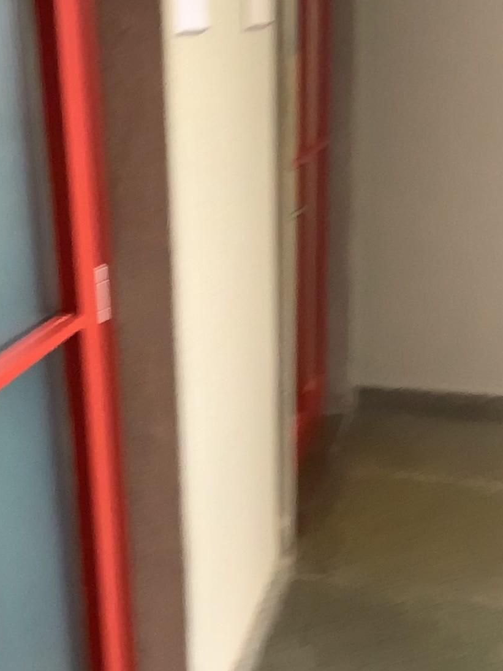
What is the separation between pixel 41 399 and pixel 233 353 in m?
0.69

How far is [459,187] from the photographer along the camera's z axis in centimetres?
379

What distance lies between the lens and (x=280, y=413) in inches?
112

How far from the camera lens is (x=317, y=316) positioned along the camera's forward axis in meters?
3.65

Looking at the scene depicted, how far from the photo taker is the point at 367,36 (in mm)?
3683

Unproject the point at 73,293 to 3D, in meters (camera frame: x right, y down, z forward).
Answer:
(-0.28, -0.06, 1.50)

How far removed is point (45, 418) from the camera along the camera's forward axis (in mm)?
1585

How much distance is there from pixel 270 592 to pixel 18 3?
1.87 m

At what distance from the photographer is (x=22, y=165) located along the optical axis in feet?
4.58

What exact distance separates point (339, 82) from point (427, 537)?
1725mm

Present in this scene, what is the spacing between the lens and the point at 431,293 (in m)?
3.93

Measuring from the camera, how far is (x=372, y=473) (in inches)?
137

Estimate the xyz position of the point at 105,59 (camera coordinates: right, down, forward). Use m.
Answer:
(-0.23, -0.43, 1.51)

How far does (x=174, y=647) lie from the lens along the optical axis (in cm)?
182

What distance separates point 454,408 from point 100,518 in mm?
2563

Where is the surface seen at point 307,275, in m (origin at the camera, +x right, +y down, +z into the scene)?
(0.20, -0.21, 3.48)
